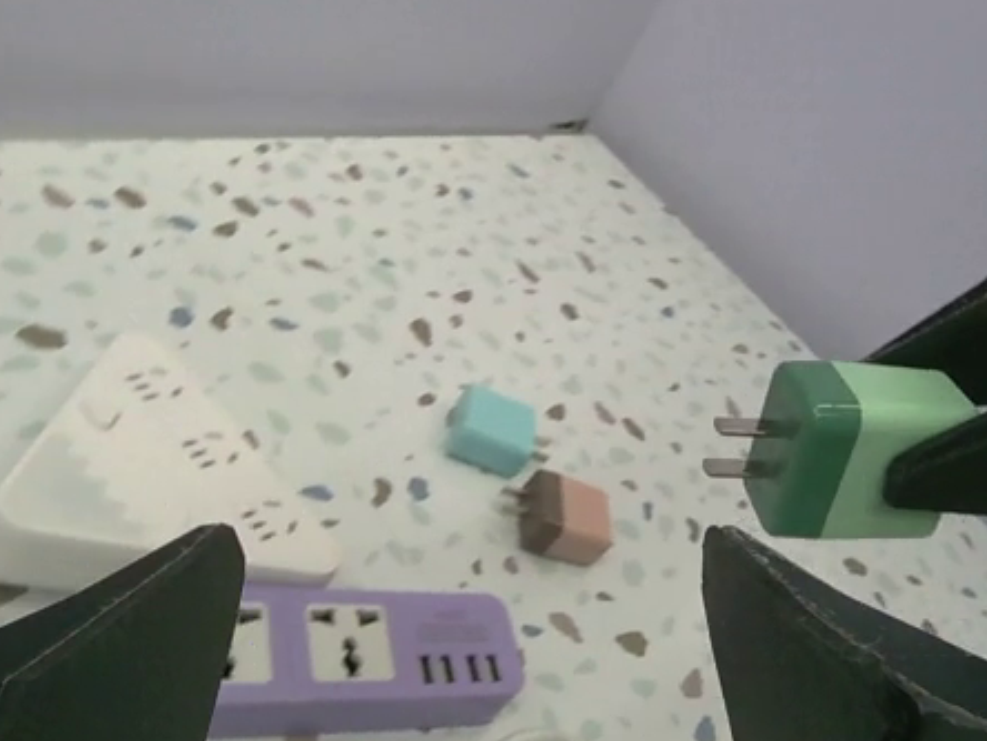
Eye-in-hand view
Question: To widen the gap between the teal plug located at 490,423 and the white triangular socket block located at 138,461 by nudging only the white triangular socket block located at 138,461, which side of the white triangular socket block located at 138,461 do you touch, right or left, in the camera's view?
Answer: right

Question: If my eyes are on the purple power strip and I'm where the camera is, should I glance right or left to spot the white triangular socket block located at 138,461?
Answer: left

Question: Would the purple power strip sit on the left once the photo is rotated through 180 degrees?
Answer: no

